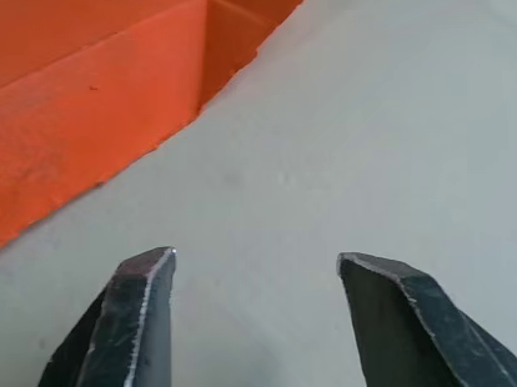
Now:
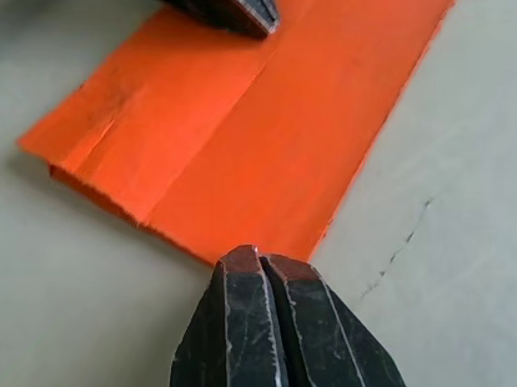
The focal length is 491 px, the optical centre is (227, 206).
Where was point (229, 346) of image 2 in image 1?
on the gripper
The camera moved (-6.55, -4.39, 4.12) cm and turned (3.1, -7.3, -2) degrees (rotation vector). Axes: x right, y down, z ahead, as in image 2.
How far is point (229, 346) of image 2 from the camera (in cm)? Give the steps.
In image 1: it moves with the camera, so can't triangulate
Depth by eye ≈ 6.5 cm
